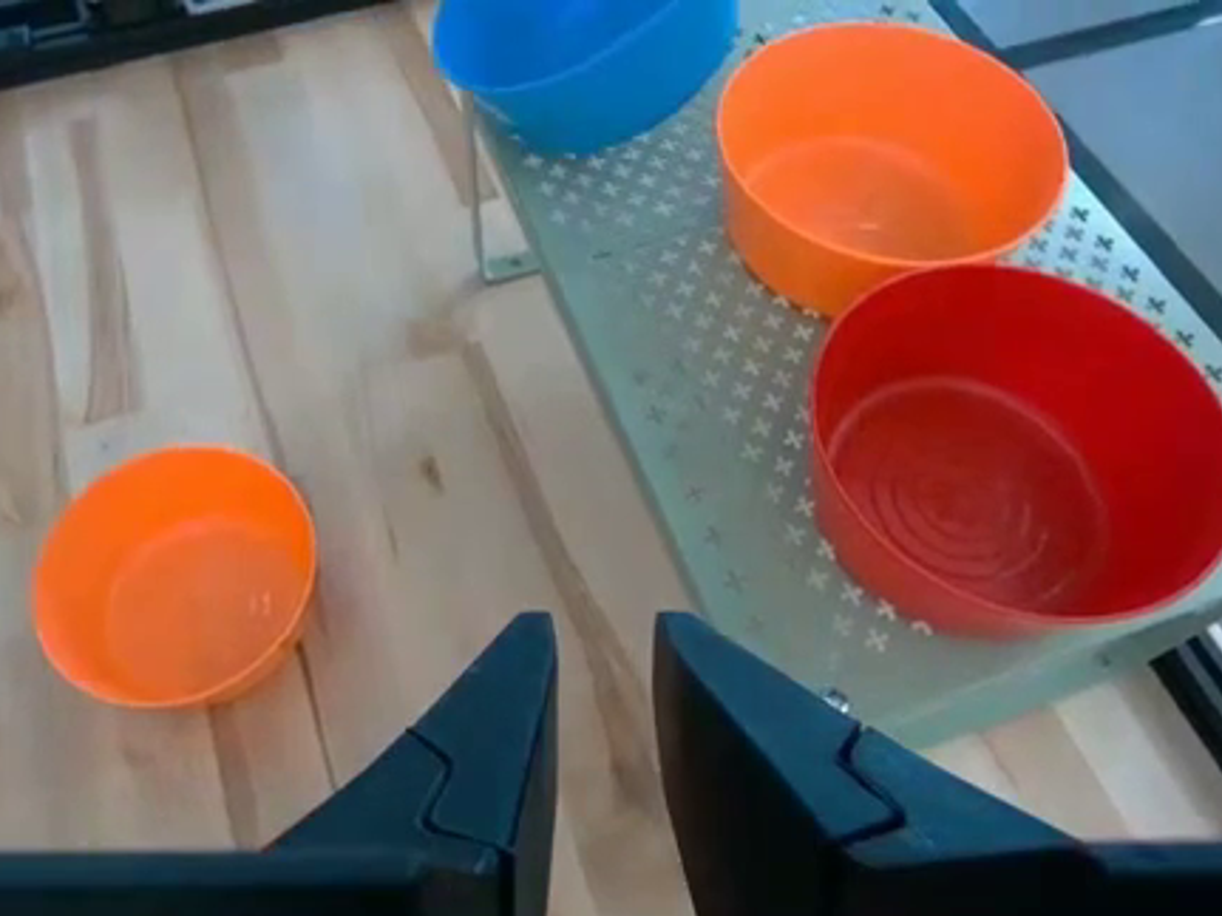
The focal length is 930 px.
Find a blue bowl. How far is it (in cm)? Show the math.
Pixel: (582, 69)
Edge pixels: (446, 76), (710, 76)
Size in the image = 710 − 446 = 264 px
Actual size ≈ 9.9 cm
Distance = focal length × actual size / size in the image = 930 × 9.9 / 264 = 34.9 cm
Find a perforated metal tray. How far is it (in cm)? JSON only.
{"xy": [696, 344], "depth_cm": 33.4}
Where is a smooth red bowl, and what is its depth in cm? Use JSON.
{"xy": [1030, 480], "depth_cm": 30.1}
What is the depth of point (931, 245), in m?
0.351
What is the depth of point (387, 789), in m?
0.066
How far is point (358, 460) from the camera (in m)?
0.468
